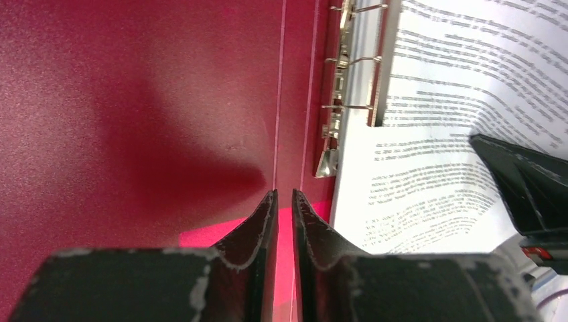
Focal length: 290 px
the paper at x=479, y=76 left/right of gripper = right
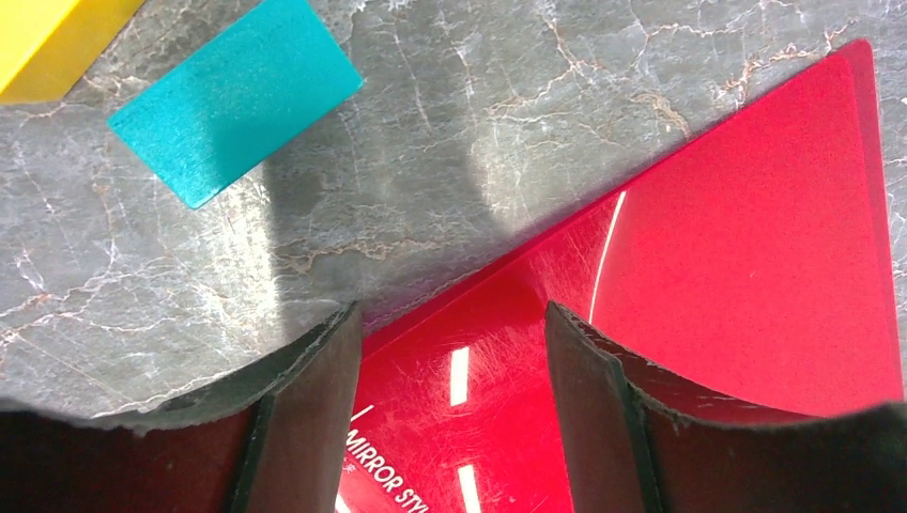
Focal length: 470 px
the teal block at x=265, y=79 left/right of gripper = left
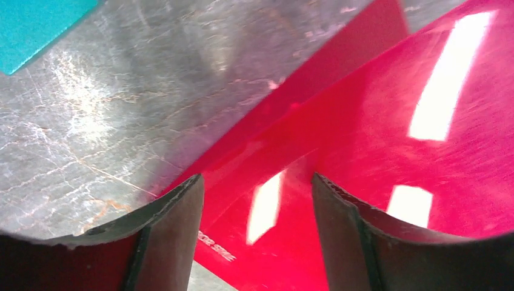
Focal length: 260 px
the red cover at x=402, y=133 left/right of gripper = right
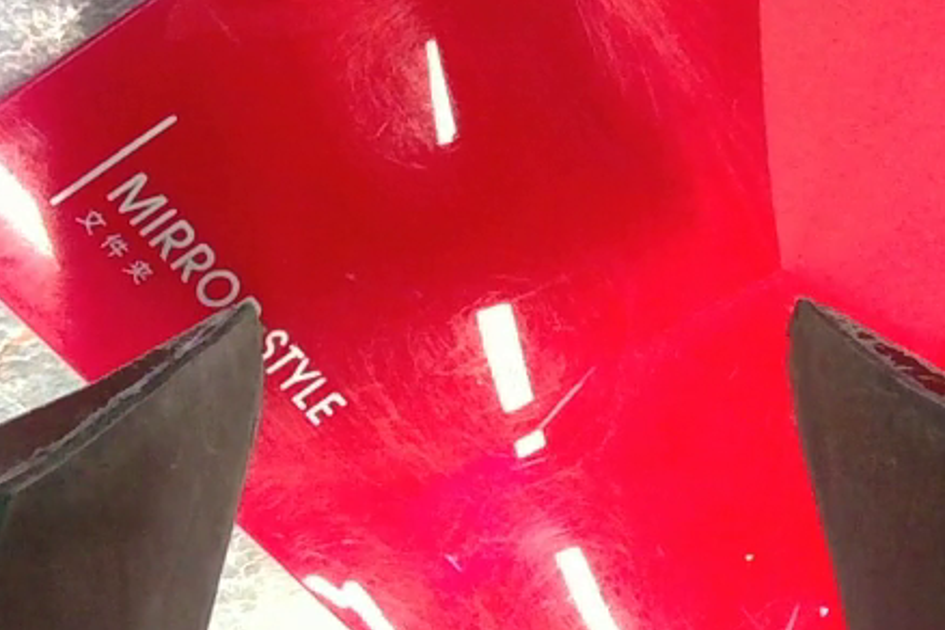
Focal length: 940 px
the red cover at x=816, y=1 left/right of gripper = right
